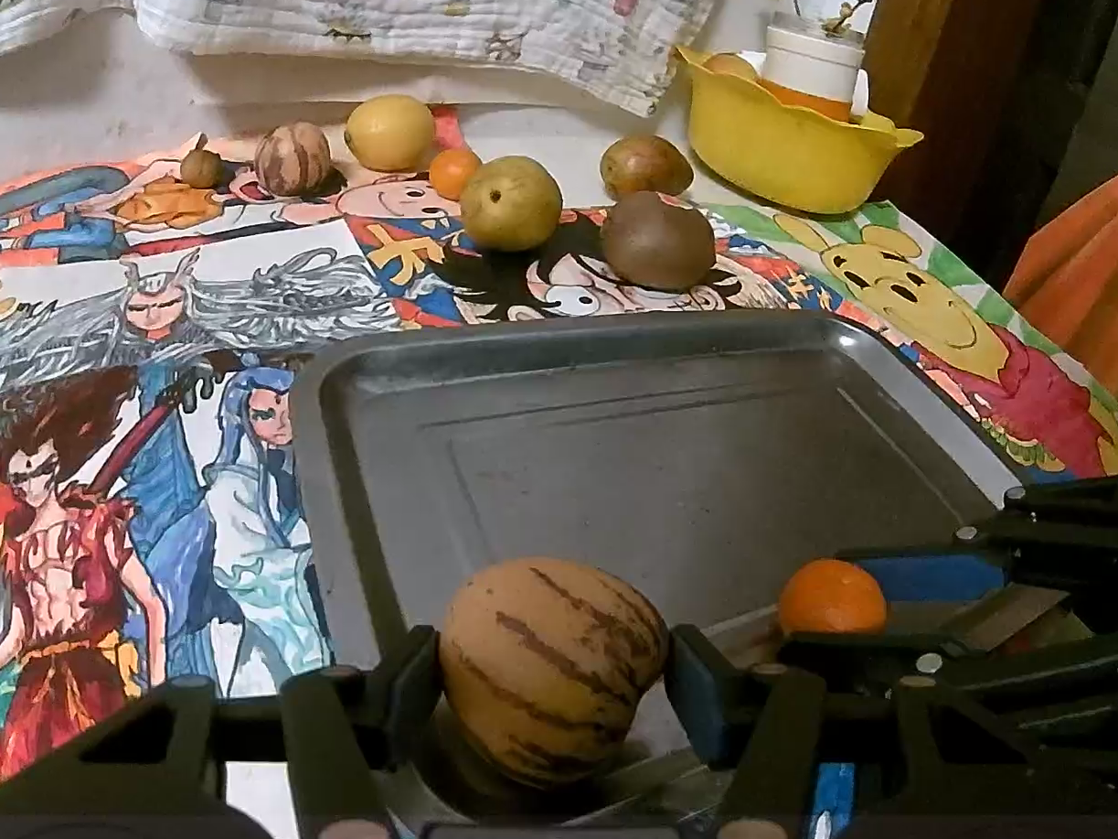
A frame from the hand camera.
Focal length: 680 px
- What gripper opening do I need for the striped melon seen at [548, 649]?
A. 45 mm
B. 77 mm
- A. 45 mm
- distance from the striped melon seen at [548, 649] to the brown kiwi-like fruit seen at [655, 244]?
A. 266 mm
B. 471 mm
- A. 266 mm
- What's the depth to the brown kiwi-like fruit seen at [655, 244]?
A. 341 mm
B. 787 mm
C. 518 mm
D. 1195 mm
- A. 341 mm
